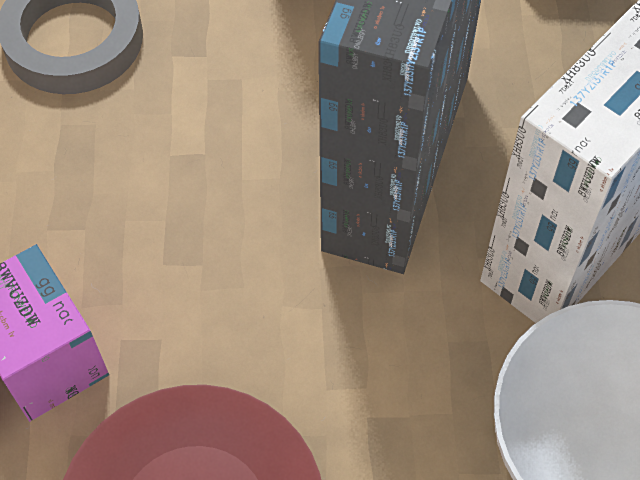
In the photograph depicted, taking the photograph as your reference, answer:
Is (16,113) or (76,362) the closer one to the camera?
(76,362)

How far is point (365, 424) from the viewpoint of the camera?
2.529 feet

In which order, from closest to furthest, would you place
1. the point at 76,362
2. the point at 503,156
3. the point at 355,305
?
1. the point at 76,362
2. the point at 355,305
3. the point at 503,156

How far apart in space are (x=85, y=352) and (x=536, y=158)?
0.312 meters

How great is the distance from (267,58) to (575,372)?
0.352 m

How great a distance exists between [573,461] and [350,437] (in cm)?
14.7

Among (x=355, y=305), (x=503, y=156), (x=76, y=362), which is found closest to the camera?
(x=76, y=362)

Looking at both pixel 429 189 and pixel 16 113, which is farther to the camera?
pixel 16 113

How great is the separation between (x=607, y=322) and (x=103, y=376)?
341 mm

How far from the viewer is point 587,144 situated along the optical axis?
0.637 meters

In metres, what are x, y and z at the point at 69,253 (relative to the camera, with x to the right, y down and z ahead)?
(-0.183, 0.010, 0.837)

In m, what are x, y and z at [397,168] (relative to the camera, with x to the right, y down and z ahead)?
(0.048, -0.044, 0.711)

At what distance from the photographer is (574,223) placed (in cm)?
68.3

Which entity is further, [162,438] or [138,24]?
[138,24]

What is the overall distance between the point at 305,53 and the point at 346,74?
0.943 feet

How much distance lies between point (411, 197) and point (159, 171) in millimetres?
228

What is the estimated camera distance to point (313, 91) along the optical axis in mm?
907

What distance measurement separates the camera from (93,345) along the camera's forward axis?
743mm

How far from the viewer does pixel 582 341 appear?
76.5 cm

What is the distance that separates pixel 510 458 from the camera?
691 mm

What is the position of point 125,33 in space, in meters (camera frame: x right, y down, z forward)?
(-0.154, -0.163, 0.907)

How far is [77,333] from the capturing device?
28.50 inches

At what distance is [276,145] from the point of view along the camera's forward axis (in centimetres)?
88.2
